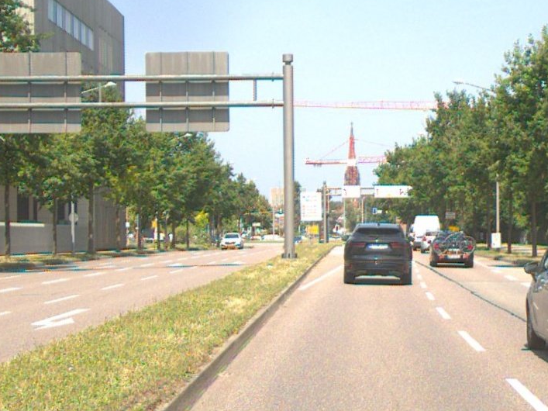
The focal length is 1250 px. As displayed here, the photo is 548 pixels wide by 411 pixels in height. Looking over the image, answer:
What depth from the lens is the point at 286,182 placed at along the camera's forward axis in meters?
49.2

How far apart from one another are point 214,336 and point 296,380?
227 cm

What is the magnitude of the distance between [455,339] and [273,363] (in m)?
3.82

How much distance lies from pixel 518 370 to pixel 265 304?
877 cm

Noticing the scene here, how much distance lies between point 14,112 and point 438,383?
40092mm

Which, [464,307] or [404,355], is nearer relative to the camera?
[404,355]

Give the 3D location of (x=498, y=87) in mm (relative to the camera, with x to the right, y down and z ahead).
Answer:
(9332, -4685, 51636)

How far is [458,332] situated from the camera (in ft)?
60.3

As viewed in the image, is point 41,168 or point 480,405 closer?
point 480,405

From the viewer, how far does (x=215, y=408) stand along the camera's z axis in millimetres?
10601

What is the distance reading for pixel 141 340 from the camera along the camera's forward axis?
13.9 metres

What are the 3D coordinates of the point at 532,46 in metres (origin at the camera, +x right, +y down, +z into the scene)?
(10.70, -6.29, 51.39)

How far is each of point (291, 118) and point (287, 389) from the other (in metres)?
37.8

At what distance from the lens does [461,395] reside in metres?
11.3

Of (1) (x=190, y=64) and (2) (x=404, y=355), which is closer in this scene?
(2) (x=404, y=355)

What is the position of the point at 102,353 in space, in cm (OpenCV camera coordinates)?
(-168, 138, 1246)

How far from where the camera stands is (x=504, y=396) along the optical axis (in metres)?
11.3

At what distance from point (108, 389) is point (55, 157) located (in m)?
53.6

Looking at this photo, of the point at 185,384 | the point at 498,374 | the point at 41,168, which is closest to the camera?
the point at 185,384

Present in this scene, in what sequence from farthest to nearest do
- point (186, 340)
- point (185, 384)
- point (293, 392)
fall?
1. point (186, 340)
2. point (293, 392)
3. point (185, 384)

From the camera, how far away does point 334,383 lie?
12.3 metres

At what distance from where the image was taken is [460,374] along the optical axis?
1307 centimetres

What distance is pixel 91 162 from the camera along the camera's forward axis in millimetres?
72639
